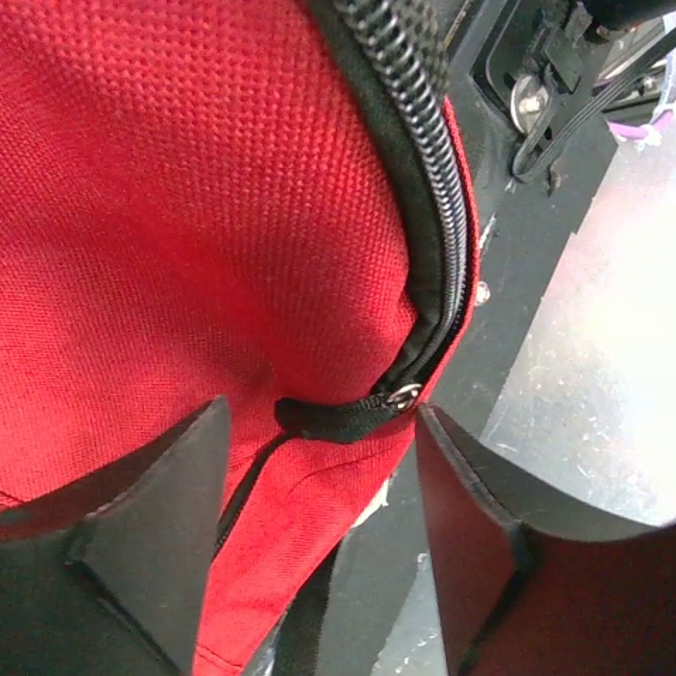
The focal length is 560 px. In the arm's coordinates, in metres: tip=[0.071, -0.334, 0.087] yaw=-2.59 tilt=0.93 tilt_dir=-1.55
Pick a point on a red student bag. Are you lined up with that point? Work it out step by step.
Red student bag: at (215, 123)
Where the gripper would land if lowered straight down: (297, 406)
Offset right in the image: about -0.047 m
Offset up in the image: about 0.058 m
Image right, in the arm's axes = (cos(yaw), sin(yaw)) = (cos(-2.59), sin(-2.59)) = (-0.852, -0.524)
Image up, in the arm's axes = (-sin(yaw), cos(yaw)) = (0.524, -0.852)
Move = offset right * image right + offset up * image up = -0.047 * (-0.852, -0.524) + 0.058 * (0.524, -0.852) = (0.070, -0.025) m
Goal = tip + move = (0.071, -0.334) + (0.070, -0.025) = (0.141, -0.359) m
Distance to move = sqrt(0.070^2 + (-0.025)^2) = 0.074 m
Lined up (within 0.02 m)? 0.074 >= 0.02, so no
